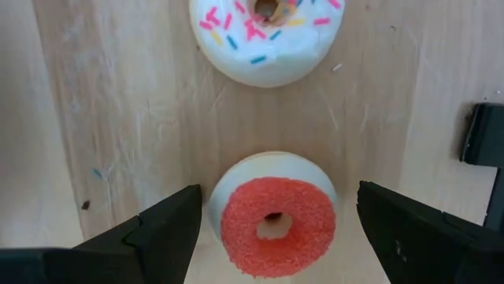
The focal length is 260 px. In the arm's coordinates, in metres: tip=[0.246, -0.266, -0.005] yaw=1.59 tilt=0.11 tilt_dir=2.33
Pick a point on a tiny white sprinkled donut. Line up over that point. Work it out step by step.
Tiny white sprinkled donut: at (264, 39)
Where the gripper would land: (277, 188)
Error right in the image ≈ -0.009 m
Error up in the image ≈ 0.057 m
Image right, in the arm's axes = (cos(yaw), sin(yaw)) = (cos(1.59), sin(1.59)) = (-0.019, 1.000)
Image up, in the arm's axes = (-sin(yaw), cos(yaw)) = (-1.000, -0.019)
Move = error right × image right + error up × image up = -0.009 × (-0.019, 1.000) + 0.057 × (-1.000, -0.019) = (-0.057, -0.010) m
Goal = tip + move = (0.246, -0.266) + (-0.057, -0.010) = (0.189, -0.276) m
Distance to move = √((-0.057)² + (-0.010)²) = 0.058 m
Already lined up (within 0.02 m)? 0.058 ≥ 0.02, so no
